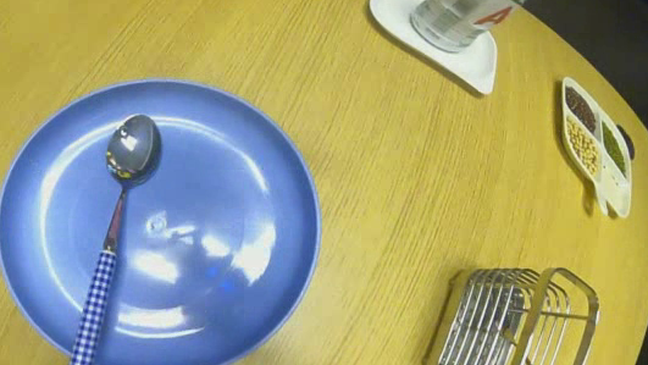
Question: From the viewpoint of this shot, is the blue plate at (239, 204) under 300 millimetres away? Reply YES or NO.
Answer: YES

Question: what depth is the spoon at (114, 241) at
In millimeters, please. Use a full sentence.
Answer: The depth of the spoon at (114, 241) is 216 millimetres.

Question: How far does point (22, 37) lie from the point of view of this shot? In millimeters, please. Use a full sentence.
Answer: From the lens, point (22, 37) is about 265 millimetres away.

